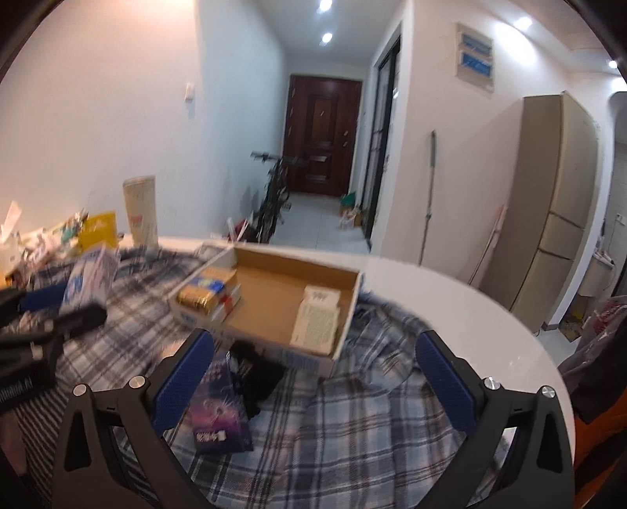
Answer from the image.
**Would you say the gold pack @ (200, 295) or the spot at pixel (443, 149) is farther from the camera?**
the spot at pixel (443, 149)

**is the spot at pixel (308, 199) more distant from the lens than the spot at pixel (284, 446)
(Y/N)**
Y

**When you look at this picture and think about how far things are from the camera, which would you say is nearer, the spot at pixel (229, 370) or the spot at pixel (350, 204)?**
the spot at pixel (229, 370)

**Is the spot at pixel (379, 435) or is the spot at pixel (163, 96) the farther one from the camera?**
the spot at pixel (163, 96)

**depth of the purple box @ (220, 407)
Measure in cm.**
16.7 cm

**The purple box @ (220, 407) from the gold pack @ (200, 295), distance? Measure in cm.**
16.0 cm

